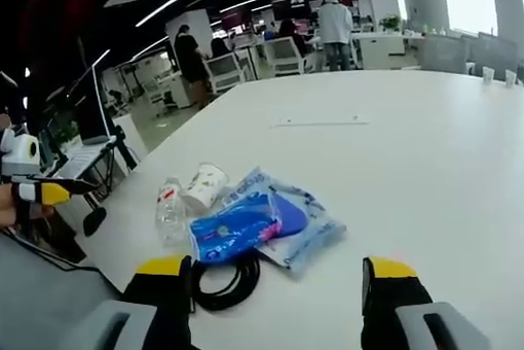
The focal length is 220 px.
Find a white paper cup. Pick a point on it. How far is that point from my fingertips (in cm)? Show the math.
Where the fingertips would meet: at (292, 251), depth ≈ 12.8 cm
White paper cup: at (203, 190), depth ≈ 38.3 cm
Ahead = object depth - fingertip depth = 38.3 - 12.8 = 25.5 cm
Right of the fingertips ≈ -14.1 cm
Down from the fingertips ≈ -0.5 cm
Straight-line distance = √(ahead² + right² + down²) = √(25.5² + (-14.1)² + (-0.5)²) = 29.1 cm
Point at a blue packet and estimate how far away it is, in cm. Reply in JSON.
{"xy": [249, 222], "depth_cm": 31.6}
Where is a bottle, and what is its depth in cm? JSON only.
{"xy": [172, 211], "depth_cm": 36.3}
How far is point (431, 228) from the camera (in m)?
0.251
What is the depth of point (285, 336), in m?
0.192
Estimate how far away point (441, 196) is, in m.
0.287
